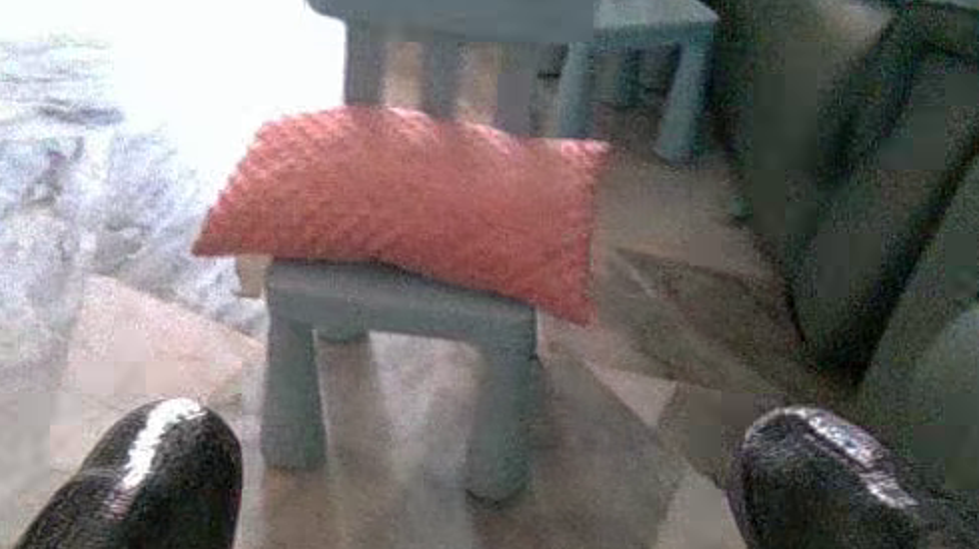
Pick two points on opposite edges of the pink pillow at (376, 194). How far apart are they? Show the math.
Real span ≈ 40.1 cm
Endpoints: (236, 169), (592, 233)
Span in pixels = √((592 − 236)² + (233 − 169)²) = 362 px
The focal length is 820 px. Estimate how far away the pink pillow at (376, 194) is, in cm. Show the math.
Depth = focal length × real span ÷ span in pixels = 820 × 40.1 ÷ 362 = 90.8 cm
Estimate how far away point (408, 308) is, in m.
0.858
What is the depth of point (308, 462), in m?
1.056
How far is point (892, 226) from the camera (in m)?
0.987
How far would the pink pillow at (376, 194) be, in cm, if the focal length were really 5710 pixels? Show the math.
Depth = focal length × real span ÷ span in pixels = 5710 × 40.1 ÷ 362 = 632.5 cm
